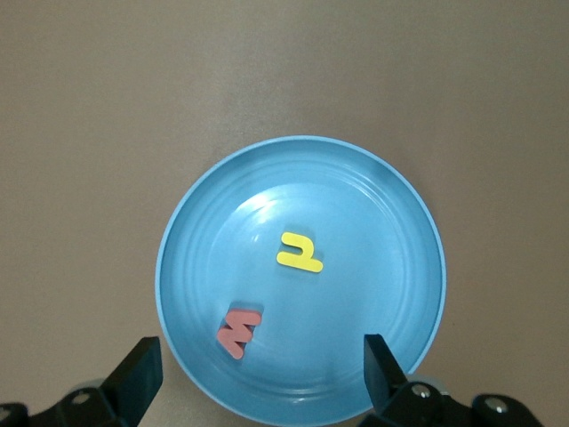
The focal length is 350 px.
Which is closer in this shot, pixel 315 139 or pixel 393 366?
pixel 393 366

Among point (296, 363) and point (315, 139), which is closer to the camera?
point (315, 139)

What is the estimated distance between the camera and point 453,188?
26.3 centimetres

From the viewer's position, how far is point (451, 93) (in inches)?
10.32

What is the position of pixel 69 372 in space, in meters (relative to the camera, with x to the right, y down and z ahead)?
(-0.158, 0.115, 0.248)

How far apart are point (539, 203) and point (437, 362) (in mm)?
148

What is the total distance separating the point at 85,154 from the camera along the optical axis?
247 millimetres

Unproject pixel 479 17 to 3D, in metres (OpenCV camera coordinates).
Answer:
(0.149, -0.153, 0.263)

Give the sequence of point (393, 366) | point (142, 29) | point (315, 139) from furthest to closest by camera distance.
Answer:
point (142, 29) > point (315, 139) > point (393, 366)

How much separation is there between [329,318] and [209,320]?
8.7 cm

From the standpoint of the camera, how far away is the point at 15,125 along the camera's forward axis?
24.5 centimetres

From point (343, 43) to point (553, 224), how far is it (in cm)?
21.7

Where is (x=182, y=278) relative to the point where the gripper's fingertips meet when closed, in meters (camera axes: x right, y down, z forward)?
(-0.062, -0.015, 0.077)

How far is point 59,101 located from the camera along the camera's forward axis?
9.69 inches

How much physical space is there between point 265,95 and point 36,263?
206 mm

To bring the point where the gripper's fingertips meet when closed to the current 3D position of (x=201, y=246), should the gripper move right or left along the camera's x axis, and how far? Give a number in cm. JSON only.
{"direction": "left", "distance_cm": 4.9}

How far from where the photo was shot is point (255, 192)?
247mm

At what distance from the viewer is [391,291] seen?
252mm

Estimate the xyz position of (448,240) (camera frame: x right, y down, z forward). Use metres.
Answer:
(0.125, 0.020, 0.263)

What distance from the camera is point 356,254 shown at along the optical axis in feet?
0.828

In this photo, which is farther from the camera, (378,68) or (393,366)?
(378,68)

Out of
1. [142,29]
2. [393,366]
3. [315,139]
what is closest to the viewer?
[393,366]

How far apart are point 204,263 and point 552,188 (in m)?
0.275

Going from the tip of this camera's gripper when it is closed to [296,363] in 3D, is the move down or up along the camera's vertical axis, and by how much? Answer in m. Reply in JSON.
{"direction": "down", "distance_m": 0.049}

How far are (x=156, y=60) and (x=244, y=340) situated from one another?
21.2 centimetres

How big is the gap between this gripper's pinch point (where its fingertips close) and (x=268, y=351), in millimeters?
96

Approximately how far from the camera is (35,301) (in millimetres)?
246
